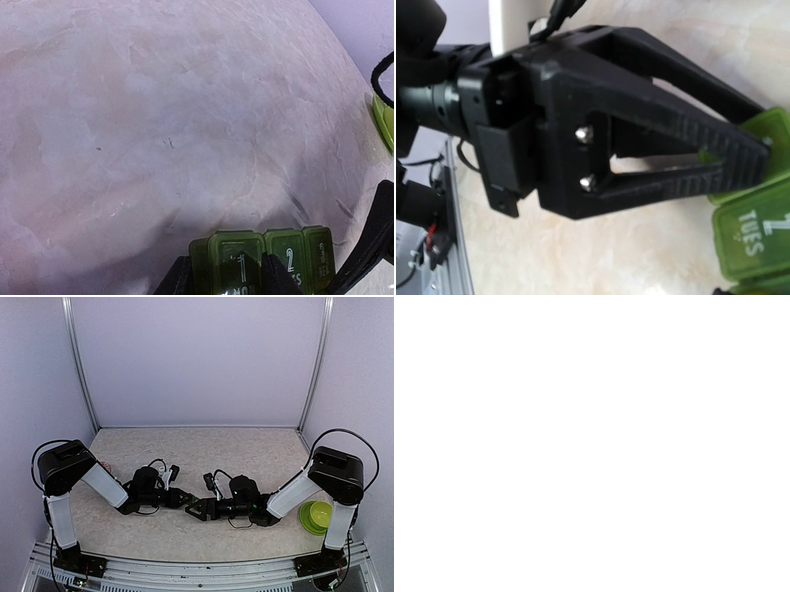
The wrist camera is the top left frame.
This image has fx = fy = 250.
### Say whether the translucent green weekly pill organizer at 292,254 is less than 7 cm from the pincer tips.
Yes

